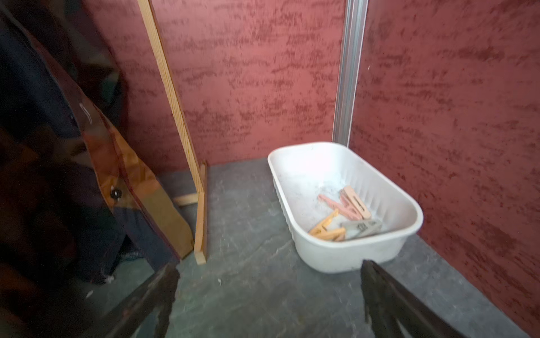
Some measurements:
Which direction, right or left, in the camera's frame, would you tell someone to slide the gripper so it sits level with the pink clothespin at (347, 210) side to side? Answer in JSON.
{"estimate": "right"}
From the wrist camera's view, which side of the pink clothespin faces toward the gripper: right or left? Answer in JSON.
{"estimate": "left"}
